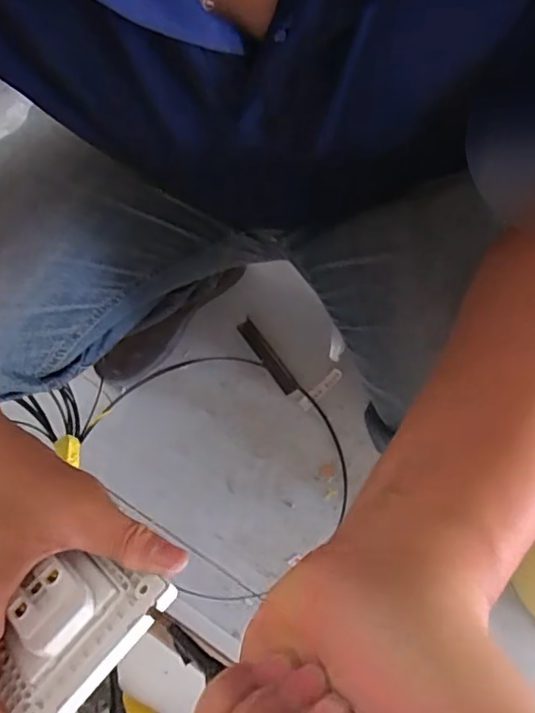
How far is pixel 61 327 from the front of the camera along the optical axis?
422 millimetres

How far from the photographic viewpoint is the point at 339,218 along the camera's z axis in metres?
0.459

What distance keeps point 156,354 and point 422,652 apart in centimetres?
62.2

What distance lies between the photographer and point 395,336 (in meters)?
0.380

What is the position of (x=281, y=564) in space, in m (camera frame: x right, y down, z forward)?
(0.016, 0.240, 0.638)

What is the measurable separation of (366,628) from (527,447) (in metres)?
0.091

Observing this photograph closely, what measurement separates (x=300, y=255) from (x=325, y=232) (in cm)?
4.9

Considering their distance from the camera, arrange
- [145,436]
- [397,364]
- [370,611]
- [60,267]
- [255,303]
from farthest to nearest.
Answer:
[255,303] > [145,436] > [60,267] > [397,364] > [370,611]

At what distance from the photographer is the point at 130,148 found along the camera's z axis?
0.332 meters

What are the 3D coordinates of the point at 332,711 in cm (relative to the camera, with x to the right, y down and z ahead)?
(1.8, 9.6, 15.0)

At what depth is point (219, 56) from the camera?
228 millimetres

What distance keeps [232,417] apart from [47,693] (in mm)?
487

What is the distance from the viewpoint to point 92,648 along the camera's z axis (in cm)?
24.7

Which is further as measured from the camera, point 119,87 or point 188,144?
point 188,144

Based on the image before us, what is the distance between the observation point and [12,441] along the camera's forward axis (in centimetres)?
27.3

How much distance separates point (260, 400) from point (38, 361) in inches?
13.85

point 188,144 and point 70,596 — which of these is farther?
point 188,144

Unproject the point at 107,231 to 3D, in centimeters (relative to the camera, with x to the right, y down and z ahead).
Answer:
(-12.7, -9.9, 43.9)

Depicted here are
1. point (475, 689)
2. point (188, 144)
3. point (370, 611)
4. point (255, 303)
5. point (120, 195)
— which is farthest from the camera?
point (255, 303)

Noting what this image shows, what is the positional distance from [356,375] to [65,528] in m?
0.517

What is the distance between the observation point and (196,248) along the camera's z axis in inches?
19.80

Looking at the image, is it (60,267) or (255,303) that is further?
(255,303)

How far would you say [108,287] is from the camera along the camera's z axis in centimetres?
44.5
